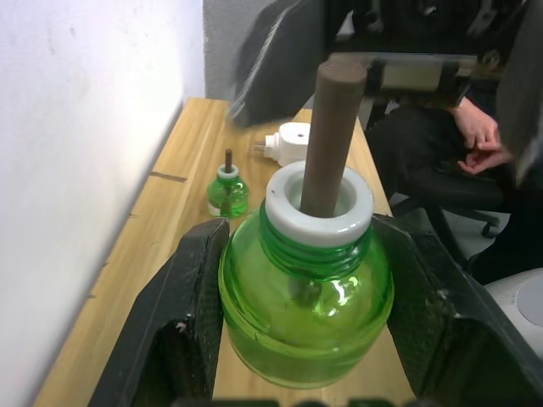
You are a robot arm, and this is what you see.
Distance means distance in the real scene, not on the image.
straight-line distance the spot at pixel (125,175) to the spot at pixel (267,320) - 12.5 inches
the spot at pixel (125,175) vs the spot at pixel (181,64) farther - the spot at pixel (181,64)
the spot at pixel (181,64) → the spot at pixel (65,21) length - 12.1 inches
